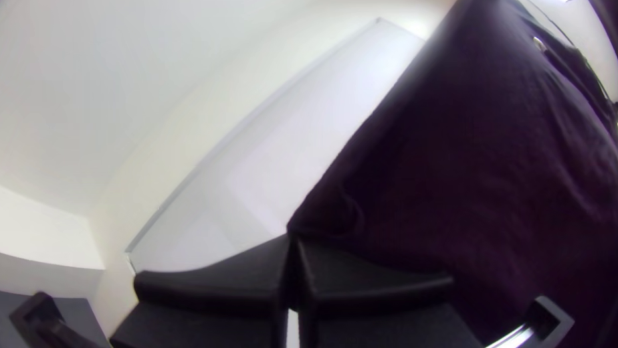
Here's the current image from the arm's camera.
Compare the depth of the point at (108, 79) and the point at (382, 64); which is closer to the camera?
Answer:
The point at (108, 79)
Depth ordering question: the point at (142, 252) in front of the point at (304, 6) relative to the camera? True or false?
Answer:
True
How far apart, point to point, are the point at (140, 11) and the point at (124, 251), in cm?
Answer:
108.5 cm
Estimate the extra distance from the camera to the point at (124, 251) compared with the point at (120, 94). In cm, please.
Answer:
11.4 cm
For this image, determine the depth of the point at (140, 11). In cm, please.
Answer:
53.6 cm
